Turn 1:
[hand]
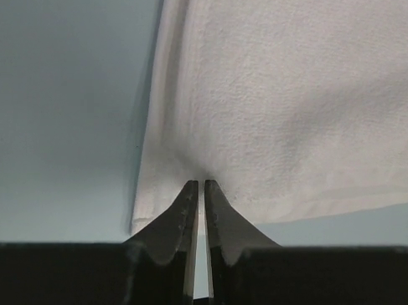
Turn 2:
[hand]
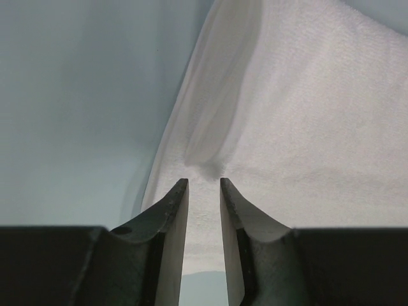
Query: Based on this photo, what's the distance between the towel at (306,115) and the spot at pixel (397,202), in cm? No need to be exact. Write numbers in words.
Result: fourteen centimetres
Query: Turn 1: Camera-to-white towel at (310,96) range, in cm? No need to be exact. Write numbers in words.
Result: seventeen centimetres
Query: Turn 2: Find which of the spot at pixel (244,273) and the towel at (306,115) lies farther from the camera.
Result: the towel at (306,115)
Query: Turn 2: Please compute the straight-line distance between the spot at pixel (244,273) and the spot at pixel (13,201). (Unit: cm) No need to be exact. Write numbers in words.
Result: sixteen centimetres
